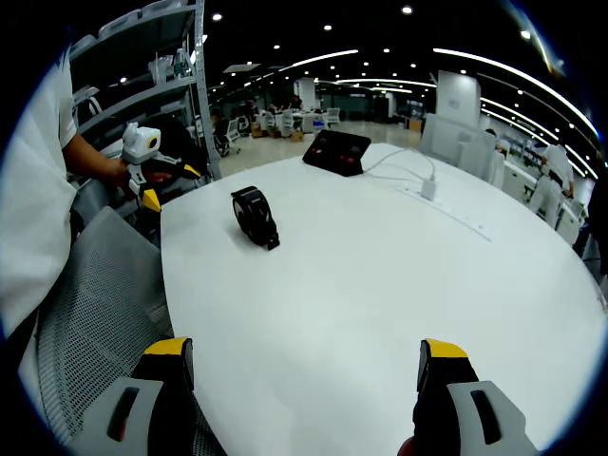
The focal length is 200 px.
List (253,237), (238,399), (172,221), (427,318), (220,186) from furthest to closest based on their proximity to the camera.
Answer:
(220,186) → (172,221) → (253,237) → (427,318) → (238,399)

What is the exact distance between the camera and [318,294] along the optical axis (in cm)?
24.8

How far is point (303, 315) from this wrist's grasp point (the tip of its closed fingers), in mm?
103

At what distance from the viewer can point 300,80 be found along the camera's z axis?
171.75 inches

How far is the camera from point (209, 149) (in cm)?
96.4

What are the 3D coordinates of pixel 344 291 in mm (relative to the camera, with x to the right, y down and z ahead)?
(48, 64, 250)

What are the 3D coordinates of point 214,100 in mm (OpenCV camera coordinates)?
(-2597, -3966, 4180)

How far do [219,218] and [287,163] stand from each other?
0.378 metres

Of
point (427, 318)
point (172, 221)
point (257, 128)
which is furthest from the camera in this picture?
point (257, 128)

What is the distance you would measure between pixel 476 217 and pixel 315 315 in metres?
0.459

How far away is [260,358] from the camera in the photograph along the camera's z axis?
185 mm

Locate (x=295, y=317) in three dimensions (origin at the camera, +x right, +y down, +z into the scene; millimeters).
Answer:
(-13, 89, 224)

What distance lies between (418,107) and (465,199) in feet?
17.430

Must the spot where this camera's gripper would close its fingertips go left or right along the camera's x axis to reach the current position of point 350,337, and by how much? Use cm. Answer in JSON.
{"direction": "right", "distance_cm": 4.3}

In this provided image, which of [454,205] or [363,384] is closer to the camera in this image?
[363,384]

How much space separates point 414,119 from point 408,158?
16.600 feet

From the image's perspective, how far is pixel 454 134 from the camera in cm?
74.9

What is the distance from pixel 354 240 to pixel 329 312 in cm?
13.7

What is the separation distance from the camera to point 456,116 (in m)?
2.434

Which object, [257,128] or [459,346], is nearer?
[459,346]

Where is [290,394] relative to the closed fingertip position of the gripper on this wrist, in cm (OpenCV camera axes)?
(-2.0, 8.7, 2.8)

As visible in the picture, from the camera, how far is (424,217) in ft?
1.209

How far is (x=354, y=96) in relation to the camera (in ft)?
15.027

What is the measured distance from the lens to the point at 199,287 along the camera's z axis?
260 millimetres

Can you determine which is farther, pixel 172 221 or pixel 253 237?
pixel 172 221

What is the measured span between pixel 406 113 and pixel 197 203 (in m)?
5.847

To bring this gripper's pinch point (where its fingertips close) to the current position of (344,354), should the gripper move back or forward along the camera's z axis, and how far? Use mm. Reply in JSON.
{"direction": "forward", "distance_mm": 60}
